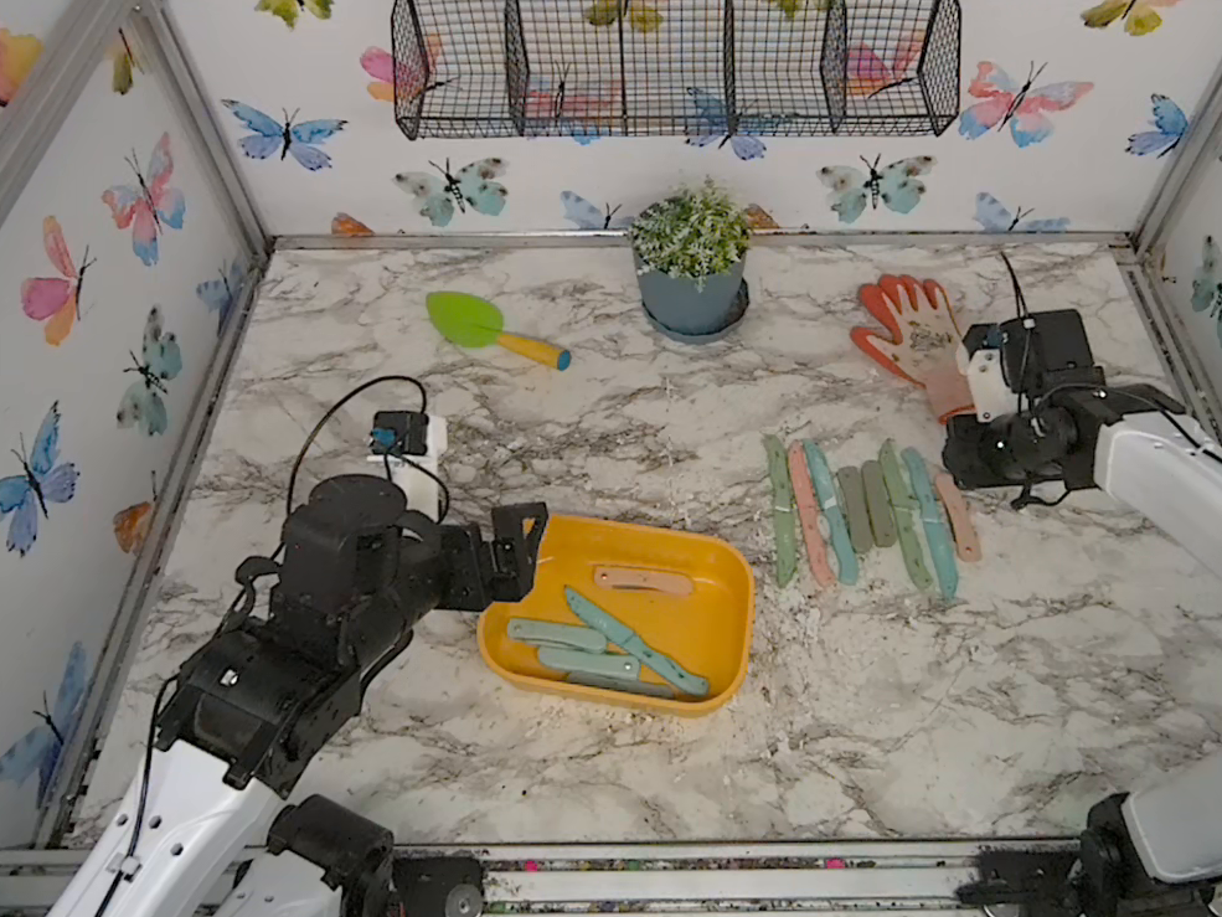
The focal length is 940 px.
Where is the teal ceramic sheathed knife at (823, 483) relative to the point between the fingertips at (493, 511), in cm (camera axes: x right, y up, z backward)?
31.1, -1.7, -24.6
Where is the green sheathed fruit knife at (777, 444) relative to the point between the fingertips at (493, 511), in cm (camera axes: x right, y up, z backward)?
26.6, 2.0, -28.1
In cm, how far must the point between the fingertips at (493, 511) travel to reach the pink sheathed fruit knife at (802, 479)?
37.9
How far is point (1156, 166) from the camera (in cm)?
117.6
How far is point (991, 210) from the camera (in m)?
1.249
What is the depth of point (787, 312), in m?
1.160
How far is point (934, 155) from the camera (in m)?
1.197
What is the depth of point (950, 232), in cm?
128.0
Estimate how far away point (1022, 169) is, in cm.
117.9
